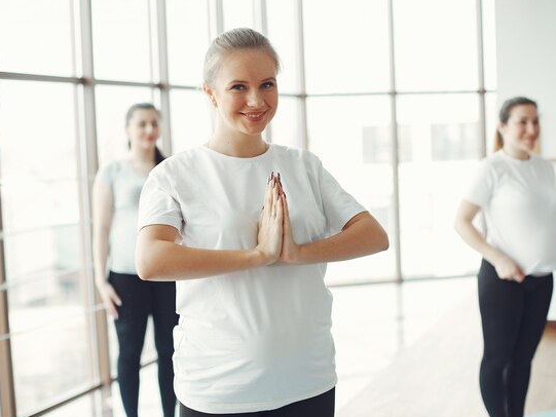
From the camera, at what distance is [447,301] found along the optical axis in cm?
681

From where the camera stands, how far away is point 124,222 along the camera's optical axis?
11.3ft

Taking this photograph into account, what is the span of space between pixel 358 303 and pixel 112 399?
2961mm

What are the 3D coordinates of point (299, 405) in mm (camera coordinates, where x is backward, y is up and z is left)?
(-1588, -404, -44)

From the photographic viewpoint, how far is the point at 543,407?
3.91 meters

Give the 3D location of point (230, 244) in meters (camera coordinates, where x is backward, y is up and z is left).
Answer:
(-1.56, -0.07, 0.10)

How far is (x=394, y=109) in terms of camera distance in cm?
748

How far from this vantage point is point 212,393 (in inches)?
61.9

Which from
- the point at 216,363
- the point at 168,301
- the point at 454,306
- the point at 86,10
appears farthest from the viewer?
the point at 454,306

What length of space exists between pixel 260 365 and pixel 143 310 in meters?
1.97

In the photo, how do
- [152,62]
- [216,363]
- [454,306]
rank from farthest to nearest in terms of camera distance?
[454,306] → [152,62] → [216,363]

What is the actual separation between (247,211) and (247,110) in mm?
206

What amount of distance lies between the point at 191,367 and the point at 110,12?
3792mm

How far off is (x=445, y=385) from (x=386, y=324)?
5.41ft

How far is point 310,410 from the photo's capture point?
160 cm

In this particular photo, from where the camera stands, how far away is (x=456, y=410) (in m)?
3.94

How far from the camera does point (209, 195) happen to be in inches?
62.3

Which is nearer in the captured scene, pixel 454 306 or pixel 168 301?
pixel 168 301

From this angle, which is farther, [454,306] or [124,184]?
[454,306]

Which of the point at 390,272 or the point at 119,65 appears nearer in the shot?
the point at 119,65

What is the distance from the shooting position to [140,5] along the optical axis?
207 inches

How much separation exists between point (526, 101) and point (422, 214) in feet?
15.4

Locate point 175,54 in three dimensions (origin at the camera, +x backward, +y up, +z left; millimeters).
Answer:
(-5620, 1115, 746)
